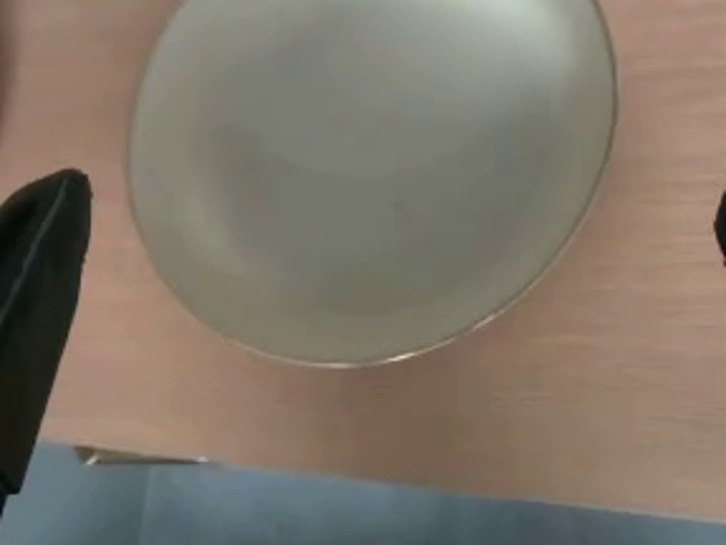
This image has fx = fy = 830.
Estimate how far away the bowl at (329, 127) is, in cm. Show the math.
True size ~ 14.5 cm
Edge pixels: (132, 127), (613, 127)
Size in pixels = 613 - 132 = 481 px
Depth = focal length * true size / size in pixels = 830 * 14.5 / 481 = 25.0 cm
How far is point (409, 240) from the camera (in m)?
0.24
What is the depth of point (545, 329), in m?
0.23
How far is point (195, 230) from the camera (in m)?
0.26
